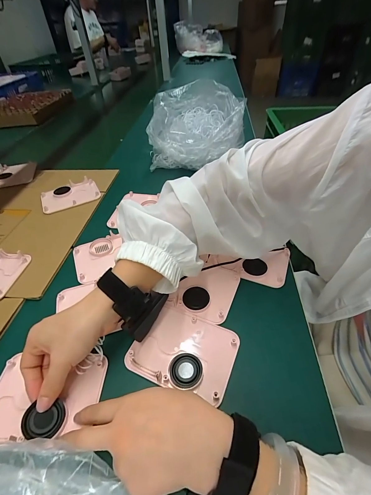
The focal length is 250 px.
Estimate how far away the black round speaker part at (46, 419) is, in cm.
25.6
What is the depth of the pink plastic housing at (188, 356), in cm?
31.5
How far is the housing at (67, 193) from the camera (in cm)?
57.7
